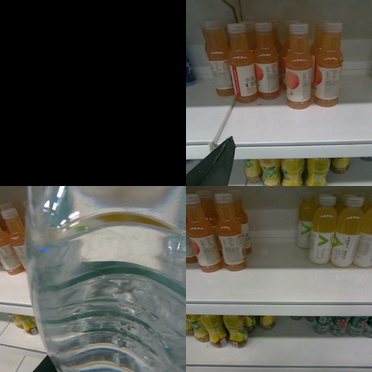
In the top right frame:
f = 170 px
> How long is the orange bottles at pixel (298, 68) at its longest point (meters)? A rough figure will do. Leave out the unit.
0.20
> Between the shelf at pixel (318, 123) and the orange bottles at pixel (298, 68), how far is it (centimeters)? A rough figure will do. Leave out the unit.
13
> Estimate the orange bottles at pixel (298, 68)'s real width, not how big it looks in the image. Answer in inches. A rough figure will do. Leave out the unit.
2
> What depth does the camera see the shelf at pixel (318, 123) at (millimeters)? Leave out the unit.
387
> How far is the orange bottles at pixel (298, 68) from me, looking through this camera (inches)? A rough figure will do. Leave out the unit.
15
